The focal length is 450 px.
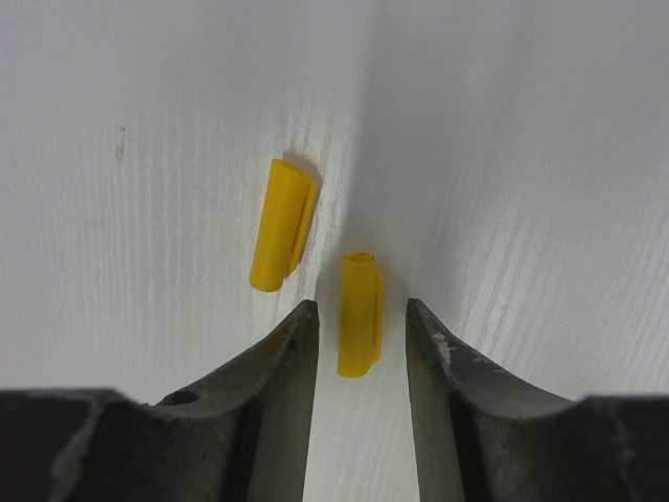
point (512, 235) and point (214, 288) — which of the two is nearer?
point (512, 235)

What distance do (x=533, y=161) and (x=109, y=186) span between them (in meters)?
0.14

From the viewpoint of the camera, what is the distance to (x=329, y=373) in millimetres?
165

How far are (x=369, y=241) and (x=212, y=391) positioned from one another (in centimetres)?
8.1

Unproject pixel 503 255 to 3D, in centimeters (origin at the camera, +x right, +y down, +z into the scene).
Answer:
(5.4, 0.2, 14.0)

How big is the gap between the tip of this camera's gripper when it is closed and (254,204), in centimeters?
4.9

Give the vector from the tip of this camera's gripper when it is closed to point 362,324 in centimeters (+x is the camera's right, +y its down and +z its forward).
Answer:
(0.0, 0.5, 0.1)

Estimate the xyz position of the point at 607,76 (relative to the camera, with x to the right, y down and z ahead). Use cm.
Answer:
(7.6, -4.8, 11.9)

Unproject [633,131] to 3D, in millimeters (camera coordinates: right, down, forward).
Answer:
(86, -34, 122)

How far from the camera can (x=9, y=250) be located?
0.560 feet

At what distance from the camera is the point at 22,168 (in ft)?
0.52

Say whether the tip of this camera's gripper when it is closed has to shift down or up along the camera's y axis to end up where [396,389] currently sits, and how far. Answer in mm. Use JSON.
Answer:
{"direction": "down", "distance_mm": 31}

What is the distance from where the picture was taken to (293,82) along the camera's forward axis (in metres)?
0.14

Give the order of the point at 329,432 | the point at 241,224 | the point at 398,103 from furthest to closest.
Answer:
the point at 329,432, the point at 241,224, the point at 398,103

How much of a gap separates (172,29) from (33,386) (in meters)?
0.15

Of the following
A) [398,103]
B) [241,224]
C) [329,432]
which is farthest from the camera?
[329,432]

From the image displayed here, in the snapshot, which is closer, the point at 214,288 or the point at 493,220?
the point at 493,220

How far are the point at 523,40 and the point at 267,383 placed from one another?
0.364 ft

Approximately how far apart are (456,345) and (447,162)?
6.0cm

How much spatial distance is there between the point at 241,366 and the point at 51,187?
0.369 ft

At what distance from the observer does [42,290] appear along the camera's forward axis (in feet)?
0.57

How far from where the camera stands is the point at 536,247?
0.14m

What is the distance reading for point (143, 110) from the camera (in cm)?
14.6

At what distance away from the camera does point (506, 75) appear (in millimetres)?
124

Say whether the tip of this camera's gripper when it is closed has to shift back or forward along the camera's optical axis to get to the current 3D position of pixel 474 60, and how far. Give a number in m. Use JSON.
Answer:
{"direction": "back", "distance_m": 0.025}

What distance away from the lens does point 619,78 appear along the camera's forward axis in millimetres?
119
